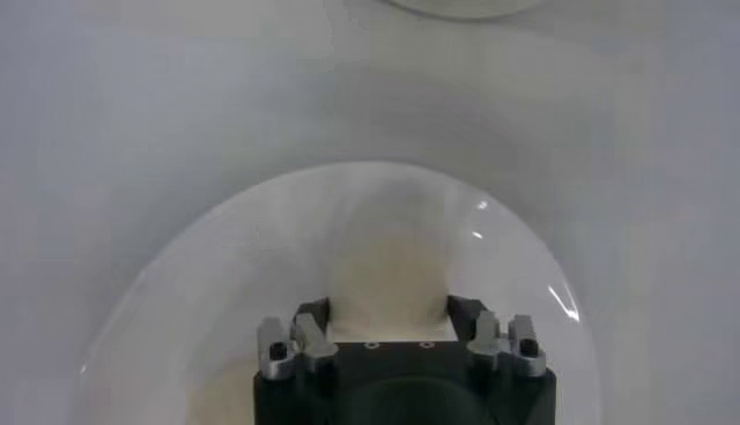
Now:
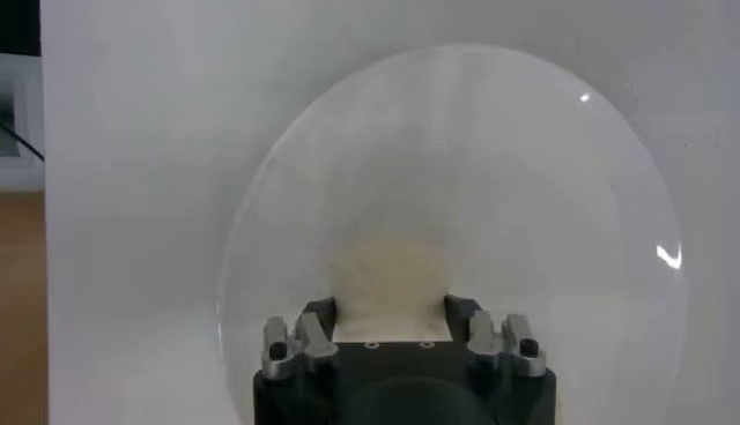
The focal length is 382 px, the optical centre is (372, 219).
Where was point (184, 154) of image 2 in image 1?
[58, 259]
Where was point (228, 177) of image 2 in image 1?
[106, 284]
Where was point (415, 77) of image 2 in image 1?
[315, 190]
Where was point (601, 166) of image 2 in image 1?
[516, 281]
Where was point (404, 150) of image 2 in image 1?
[302, 262]
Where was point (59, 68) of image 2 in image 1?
out of view
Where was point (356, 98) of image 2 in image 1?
[248, 211]
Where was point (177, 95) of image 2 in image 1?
[56, 196]
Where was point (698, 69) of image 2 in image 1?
[625, 180]
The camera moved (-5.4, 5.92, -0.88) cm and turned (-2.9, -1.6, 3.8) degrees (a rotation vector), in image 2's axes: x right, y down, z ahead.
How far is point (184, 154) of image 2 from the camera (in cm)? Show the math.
Same point in image 1: (58, 259)
Lens distortion: small
Corrected for the turn = (58, 259) rotated by (2.9, 1.6, -3.8) degrees = (80, 259)
Parallax in y = 259 − 154 = 105 px
Pixels from centre = 259 − 219 = 40 px
Depth = (focal length × move down − pixels from centre × move ahead) ÷ parallax = (382 × 5.92 − 40 × (-0.88)) ÷ 105 = (2261.44 − (-35.2)) ÷ 105 = 2296.64 ÷ 105 = 21.9 cm
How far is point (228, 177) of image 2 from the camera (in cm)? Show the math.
Same point in image 1: (106, 284)
Lens distortion: small
Corrected for the turn = (106, 284) rotated by (2.9, 1.6, -3.8) degrees = (128, 280)
Parallax in y = 280 − 177 = 103 px
Pixels from centre = 280 − 219 = 61 px
Depth = (focal length × move down − pixels from centre × move ahead) ÷ parallax = (382 × 5.92 − 61 × (-0.88)) ÷ 103 = (2261.44 − (-53.68)) ÷ 103 = 2315.12 ÷ 103 = 22.5 cm
